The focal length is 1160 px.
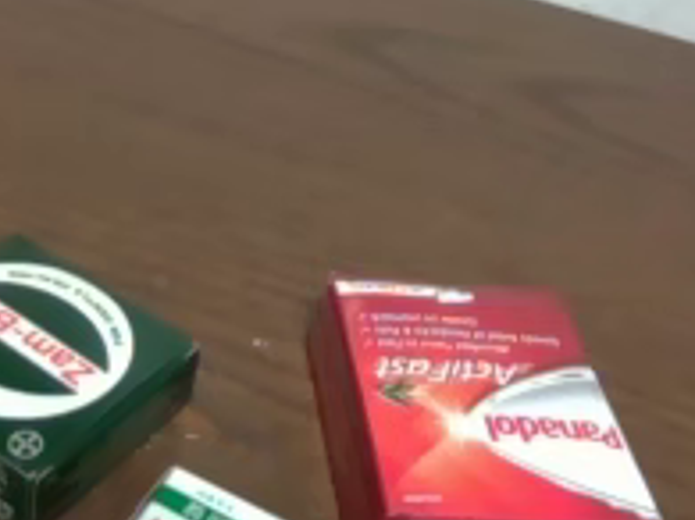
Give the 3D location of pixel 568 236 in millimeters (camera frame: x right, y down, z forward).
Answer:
(79, -8, 429)

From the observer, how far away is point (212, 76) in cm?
46.1

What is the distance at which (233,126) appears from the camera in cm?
43.5

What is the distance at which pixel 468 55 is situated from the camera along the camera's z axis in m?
0.53

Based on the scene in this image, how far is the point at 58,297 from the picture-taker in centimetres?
29.9

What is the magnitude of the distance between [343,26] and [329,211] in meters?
0.15

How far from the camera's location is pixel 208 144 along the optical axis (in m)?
0.42

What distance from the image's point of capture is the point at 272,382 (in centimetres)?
33.1

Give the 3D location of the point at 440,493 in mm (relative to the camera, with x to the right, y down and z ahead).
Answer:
(21, 55, 274)

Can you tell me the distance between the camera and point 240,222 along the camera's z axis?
0.39 m

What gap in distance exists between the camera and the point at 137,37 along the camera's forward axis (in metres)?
0.47

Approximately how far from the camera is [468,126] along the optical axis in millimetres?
477

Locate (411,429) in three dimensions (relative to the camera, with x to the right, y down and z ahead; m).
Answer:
(0.015, 0.042, 0.288)
